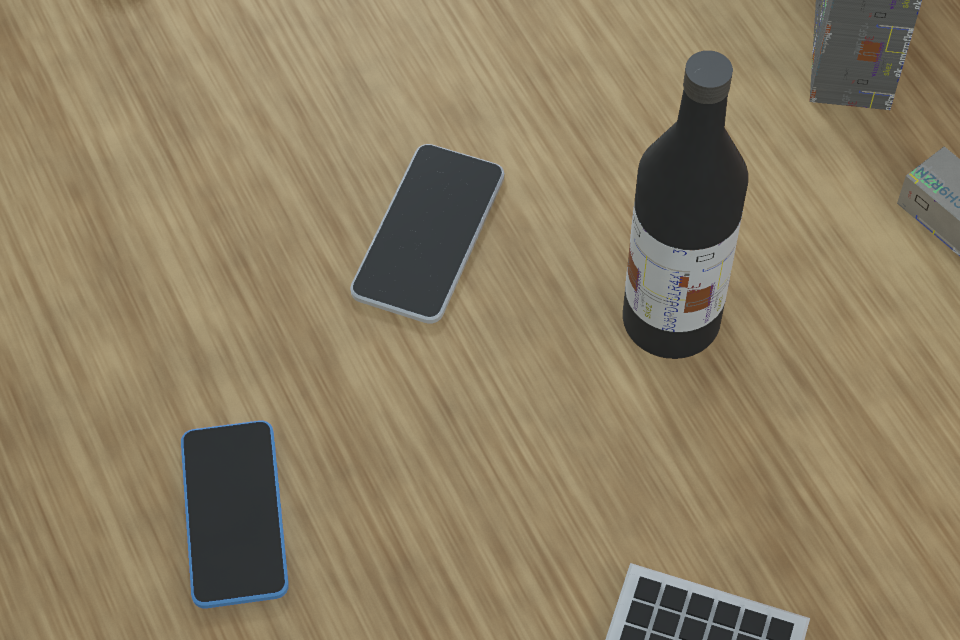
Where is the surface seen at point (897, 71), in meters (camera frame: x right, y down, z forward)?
(0.334, -0.199, 1.499)

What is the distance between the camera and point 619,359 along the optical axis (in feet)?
4.664

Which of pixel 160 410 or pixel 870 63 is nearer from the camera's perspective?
pixel 160 410

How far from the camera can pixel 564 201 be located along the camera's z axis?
149.8cm

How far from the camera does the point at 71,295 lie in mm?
1456

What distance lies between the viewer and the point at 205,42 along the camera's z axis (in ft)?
5.204

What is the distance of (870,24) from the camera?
1.456 m

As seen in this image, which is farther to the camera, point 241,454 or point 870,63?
point 870,63

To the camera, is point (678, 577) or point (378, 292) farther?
point (378, 292)

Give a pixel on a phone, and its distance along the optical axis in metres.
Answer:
[233,515], 1.348 metres

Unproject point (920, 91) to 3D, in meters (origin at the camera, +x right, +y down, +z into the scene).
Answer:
(0.366, -0.190, 1.552)

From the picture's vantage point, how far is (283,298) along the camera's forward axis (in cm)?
145.3

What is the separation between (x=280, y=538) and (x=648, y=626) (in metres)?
0.269

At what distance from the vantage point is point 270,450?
1.375 metres

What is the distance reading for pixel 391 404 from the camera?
4.604 ft

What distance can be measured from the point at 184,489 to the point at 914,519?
1.736 feet

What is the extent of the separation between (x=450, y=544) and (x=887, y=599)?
311mm

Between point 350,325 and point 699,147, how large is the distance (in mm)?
343
